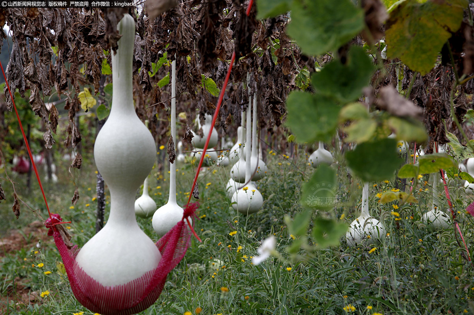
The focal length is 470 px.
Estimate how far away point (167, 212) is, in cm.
197.1
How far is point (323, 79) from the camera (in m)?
0.807
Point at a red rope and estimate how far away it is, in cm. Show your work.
Position in the image: (452, 207)
Edge pixels: (434, 142), (469, 260)
Apparent size = √((469 − 434)² + (260 − 142)²) = 123 px
Real size ≈ 55.9 cm
Distance from the camera = focal length × real size ÷ apparent size = 470 × 55.9 ÷ 123 = 213.6 cm
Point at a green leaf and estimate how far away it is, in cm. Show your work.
Position in the image: (345, 76)
Edge pixels: (319, 92), (371, 60)
Apparent size = √((371 − 319)² + (92 − 60)²) = 61 px
Real size ≈ 10.6 cm
Distance from the camera = focal length × real size ÷ apparent size = 470 × 10.6 ÷ 61 = 81.7 cm
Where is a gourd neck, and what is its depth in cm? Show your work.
Position in the image: (123, 69)
Edge pixels: (121, 113), (126, 14)
Apparent size = √((126 − 121)² + (113 − 14)²) = 99 px
Real size ≈ 25.5 cm
Distance from the camera = focal length × real size ÷ apparent size = 470 × 25.5 ÷ 99 = 121.1 cm
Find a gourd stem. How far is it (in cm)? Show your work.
Position in the image: (173, 134)
Edge pixels: (172, 201), (175, 59)
Apparent size = √((175 − 172)² + (201 − 59)²) = 142 px
Real size ≈ 56.3 cm
Distance from the camera = focal length × real size ÷ apparent size = 470 × 56.3 ÷ 142 = 186.3 cm
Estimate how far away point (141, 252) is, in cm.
118.5
